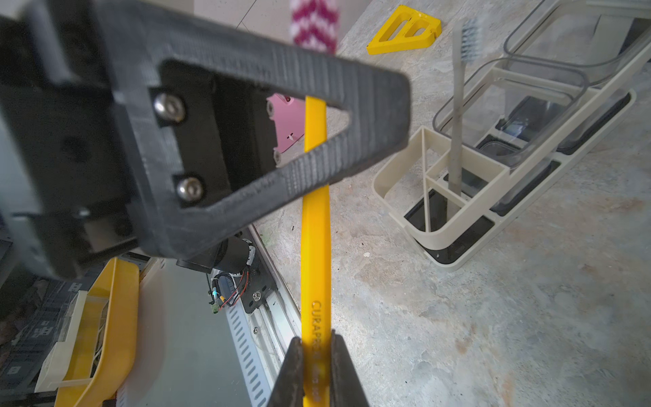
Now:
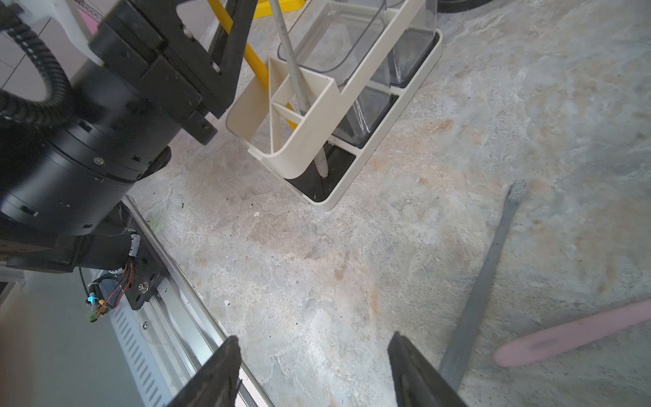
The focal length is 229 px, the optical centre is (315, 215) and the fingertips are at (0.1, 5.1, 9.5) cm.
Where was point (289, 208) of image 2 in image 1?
[403, 258]
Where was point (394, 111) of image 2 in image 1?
[553, 178]
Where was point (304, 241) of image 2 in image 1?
[420, 298]
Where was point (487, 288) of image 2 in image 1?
out of view
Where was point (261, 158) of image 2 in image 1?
[409, 229]
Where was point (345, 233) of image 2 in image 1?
[472, 303]
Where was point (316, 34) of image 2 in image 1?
[471, 98]
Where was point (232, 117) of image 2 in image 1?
[378, 179]
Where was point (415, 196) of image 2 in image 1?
[575, 285]
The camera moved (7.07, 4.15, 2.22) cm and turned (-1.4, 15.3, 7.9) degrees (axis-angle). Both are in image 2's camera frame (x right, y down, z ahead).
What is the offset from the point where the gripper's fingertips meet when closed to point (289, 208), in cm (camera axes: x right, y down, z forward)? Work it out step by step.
Match in image 1: (403, 258)
Lens distortion: small
With the camera's turn undone = (403, 258) rotated by (1.4, -15.3, -7.9) degrees = (342, 242)
Parallax in x = 342 - 289 = 53 px
Pixels from centre = 342 - 315 = 27 px
Depth = (focal length × move right - pixels from centre × move ahead) / parallax = (229 × 7.07 - 27 × 2.22) / 53 = (1619.03 - 59.94) / 53 = 1559.09 / 53 = 29.4 cm
Right of the camera = (x - centre x) × depth / focal length = (289 - 315) × 29.4 / 229 = -3.3 cm
Down from the camera = (y - centre y) × depth / focal length = (208 - 215) × 29.4 / 229 = -0.9 cm
From the fingertips = (right, down, depth) - fingertips = (-3.3, -0.9, 29.4) - (0.1, 5.1, 9.5) = (-3.4, -6.0, 19.9) cm
If I closed now, would that point be between the fingertips? no
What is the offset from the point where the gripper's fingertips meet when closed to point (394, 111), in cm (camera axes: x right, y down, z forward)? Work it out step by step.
Match in image 1: (553, 178)
Lens distortion: small
With the camera's turn undone = (553, 178) rotated by (1.4, -15.3, -7.9) degrees = (447, 157)
Parallax in x = 447 - 394 = 53 px
Pixels from centre = 447 - 315 = 132 px
Depth = (focal length × move right - pixels from centre × move ahead) / parallax = (229 × 7.07 - 132 × 2.22) / 53 = (1619.03 - 293.04) / 53 = 1325.99 / 53 = 25.0 cm
Right of the camera ≈ 8.8 cm
Down from the camera ≈ -10.7 cm
From the fingertips = (right, down, depth) - fingertips = (8.8, -10.7, 25.0) - (0.1, 5.1, 9.5) = (8.7, -15.8, 15.5) cm
If I closed now, would that point be between the fingertips? no
